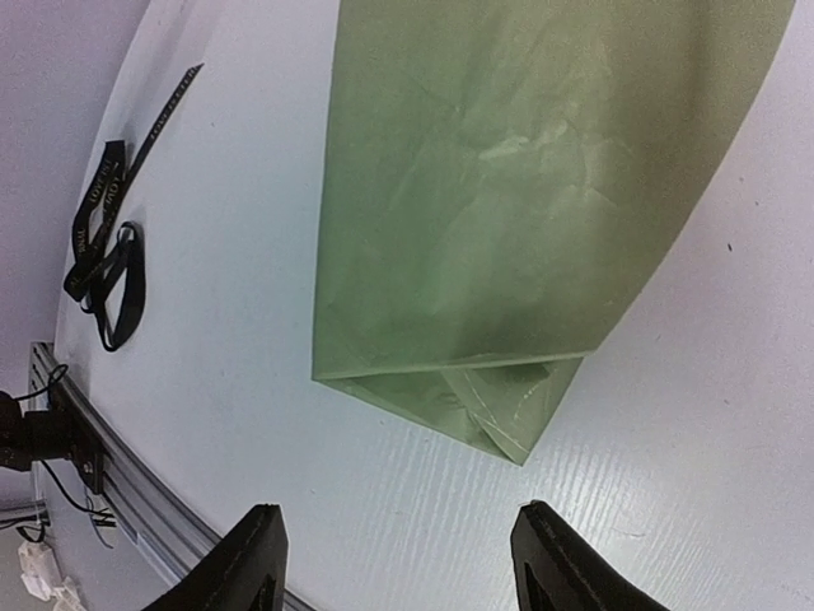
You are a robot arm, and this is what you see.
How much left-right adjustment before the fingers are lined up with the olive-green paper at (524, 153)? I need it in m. Right 0.049 m.
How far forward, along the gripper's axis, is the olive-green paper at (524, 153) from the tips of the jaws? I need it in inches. 4.4 in.
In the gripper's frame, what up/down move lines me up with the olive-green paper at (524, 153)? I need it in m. Up 0.070 m.
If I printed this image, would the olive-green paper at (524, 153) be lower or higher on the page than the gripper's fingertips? Higher.
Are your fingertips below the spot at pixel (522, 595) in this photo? No.
